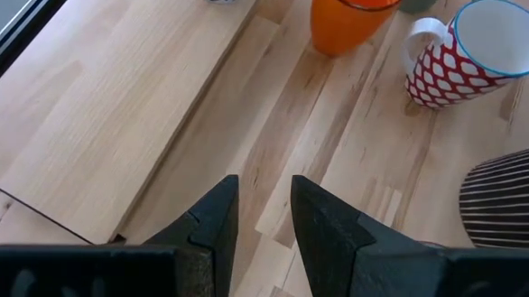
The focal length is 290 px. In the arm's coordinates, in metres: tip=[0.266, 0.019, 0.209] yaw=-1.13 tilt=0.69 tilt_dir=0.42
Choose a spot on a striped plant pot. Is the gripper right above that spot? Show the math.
Striped plant pot: pixel (494, 198)
Where the gripper would land: (248, 223)
Offset right in the image ≈ 0.238 m
Offset up in the image ≈ 0.022 m
Image right, in the arm's axes = (cos(yaw), sin(yaw)) = (cos(-1.13), sin(-1.13)) = (0.427, -0.904)
Image up, in the arm's axes = (-sin(yaw), cos(yaw)) = (0.904, 0.427)
Move = offset right × image right + offset up × image up = 0.238 × (0.427, -0.904) + 0.022 × (0.904, 0.427) = (0.122, -0.206) m
Goal = tip + move = (0.266, 0.019) + (0.122, -0.206) = (0.388, -0.187) m
Distance to move = √(0.122² + (-0.206)²) = 0.239 m
Lined up (within 0.02 m)? 0.239 ≥ 0.02, so no
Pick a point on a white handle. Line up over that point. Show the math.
White handle: pixel (427, 25)
Where the gripper would land: (248, 223)
Offset right in the image ≈ 0.173 m
Offset up in the image ≈ 0.181 m
Image right, in the arm's axes = (cos(yaw), sin(yaw)) = (cos(-1.13), sin(-1.13)) = (0.427, -0.904)
Image up, in the arm's axes = (-sin(yaw), cos(yaw)) = (0.904, 0.427)
Move = offset right × image right + offset up × image up = 0.173 × (0.427, -0.904) + 0.181 × (0.904, 0.427) = (0.237, -0.079) m
Goal = tip + move = (0.266, 0.019) + (0.237, -0.079) = (0.503, -0.060) m
Distance to move = √(0.237² + (-0.079)²) = 0.250 m
Already lined up (within 0.02 m)? 0.250 ≥ 0.02, so no
